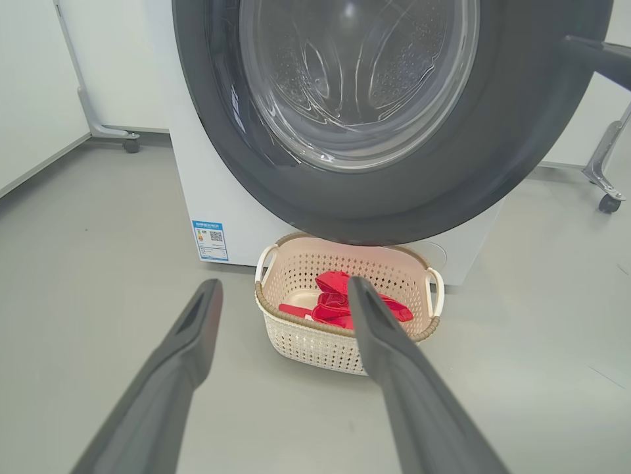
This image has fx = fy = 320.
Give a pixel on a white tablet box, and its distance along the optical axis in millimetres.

not in the image

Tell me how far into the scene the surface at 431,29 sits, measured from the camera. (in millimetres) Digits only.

472

